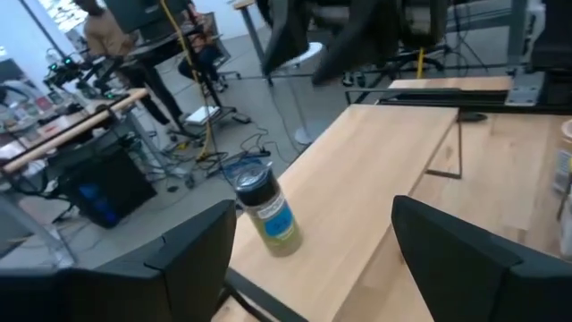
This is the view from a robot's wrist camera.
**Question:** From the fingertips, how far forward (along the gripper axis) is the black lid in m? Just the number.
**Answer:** 0.166

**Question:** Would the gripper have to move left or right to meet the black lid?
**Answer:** left

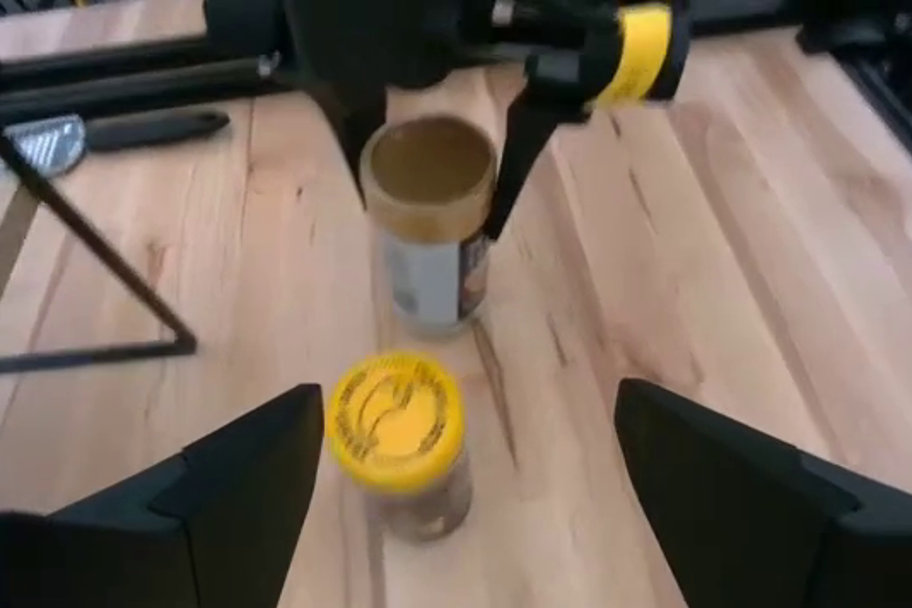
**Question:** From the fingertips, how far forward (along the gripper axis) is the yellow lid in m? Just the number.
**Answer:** 0.064

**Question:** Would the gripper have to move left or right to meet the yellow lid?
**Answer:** left

